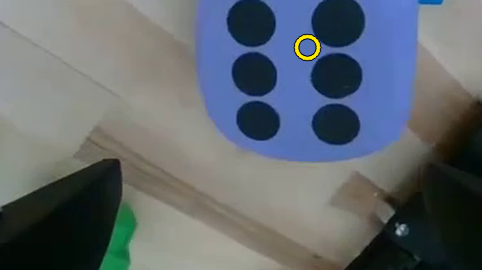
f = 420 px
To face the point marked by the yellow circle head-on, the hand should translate one inch to the right and one inch up.
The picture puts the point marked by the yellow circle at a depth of six inches.
